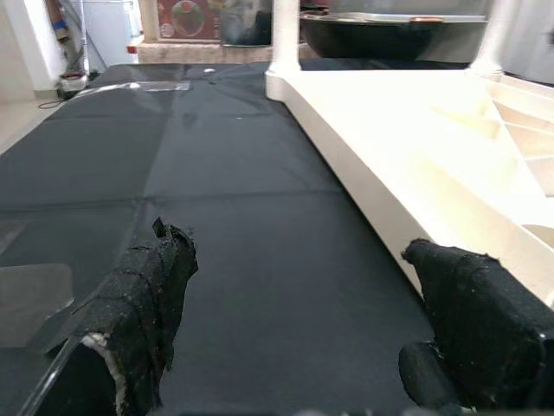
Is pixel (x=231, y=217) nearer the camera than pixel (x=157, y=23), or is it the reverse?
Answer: Pixel (x=231, y=217).
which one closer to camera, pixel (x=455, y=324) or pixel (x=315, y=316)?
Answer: Pixel (x=455, y=324).
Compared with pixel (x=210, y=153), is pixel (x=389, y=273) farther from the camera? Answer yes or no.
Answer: No.
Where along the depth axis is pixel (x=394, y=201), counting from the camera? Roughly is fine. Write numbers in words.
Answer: Twenty-one centimetres.
